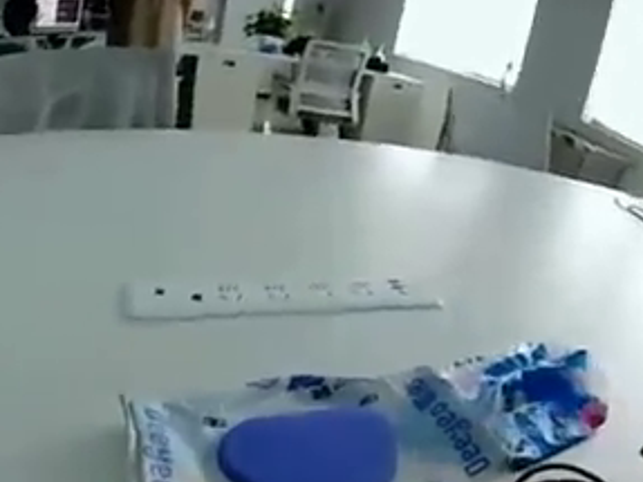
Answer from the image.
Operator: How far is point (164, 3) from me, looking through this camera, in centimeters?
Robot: It's roughly 223.3 cm from the lens.
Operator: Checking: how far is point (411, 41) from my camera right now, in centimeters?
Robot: Roughly 410.8 cm from the viewpoint.
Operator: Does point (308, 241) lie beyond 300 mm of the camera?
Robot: Yes
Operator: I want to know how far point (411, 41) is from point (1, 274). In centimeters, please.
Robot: Roughly 434.7 cm.
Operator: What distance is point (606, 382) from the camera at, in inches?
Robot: About 15.2 in from the camera.
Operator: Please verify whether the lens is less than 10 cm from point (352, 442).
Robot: No
